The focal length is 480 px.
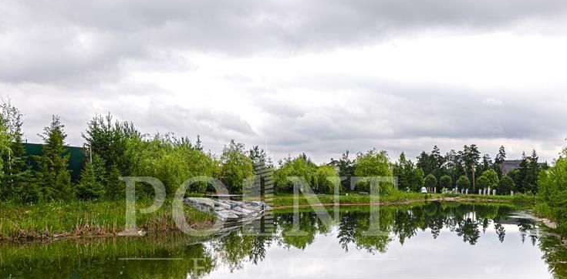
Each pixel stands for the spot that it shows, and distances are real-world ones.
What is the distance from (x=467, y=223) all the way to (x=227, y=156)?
1925 centimetres

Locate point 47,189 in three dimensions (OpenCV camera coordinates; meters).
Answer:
(-11.77, 2.48, 23.30)

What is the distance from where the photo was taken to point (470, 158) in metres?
77.2

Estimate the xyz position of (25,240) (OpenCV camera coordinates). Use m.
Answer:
(-10.03, 3.90, 18.05)

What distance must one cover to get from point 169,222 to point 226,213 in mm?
5994

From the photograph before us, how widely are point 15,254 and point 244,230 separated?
11021 mm

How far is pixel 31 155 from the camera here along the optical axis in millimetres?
23976

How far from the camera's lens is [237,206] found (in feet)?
104

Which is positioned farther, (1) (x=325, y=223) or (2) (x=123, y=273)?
(1) (x=325, y=223)

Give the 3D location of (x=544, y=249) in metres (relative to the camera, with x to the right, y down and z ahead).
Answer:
(9.81, 4.15, 18.50)

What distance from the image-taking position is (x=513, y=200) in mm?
54545

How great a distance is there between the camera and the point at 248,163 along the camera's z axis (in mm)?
40303

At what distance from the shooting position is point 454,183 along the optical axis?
76993 millimetres

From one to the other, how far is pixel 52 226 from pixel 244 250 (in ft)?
26.4

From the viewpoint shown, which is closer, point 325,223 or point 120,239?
point 120,239

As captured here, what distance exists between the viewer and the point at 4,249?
16295 millimetres

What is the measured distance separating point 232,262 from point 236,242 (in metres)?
4.14

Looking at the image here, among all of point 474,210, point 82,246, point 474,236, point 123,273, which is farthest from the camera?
point 474,210

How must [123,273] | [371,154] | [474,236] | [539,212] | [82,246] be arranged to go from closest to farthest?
[123,273] < [82,246] < [474,236] < [539,212] < [371,154]

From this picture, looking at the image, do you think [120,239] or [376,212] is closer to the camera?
[120,239]

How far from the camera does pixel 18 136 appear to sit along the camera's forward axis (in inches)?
947

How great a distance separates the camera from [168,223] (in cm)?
2241

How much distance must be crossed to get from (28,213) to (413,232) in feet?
59.5
